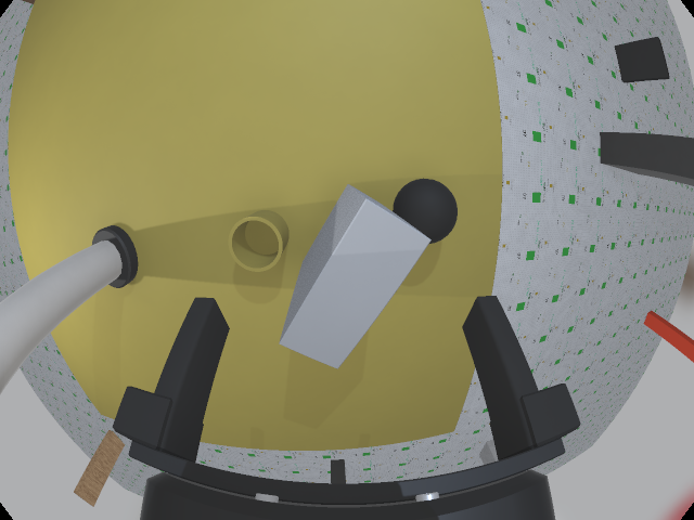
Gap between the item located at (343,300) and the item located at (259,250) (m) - 0.024 metres
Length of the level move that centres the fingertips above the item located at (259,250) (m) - 0.082 metres
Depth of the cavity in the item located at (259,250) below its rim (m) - 0.041 metres
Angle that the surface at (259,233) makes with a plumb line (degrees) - 90 degrees
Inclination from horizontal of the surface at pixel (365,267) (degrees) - 0 degrees
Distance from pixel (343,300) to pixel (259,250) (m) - 0.176 metres
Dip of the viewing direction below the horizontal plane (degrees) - 70 degrees
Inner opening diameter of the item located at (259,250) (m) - 0.049 metres
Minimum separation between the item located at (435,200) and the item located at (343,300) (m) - 0.007 metres
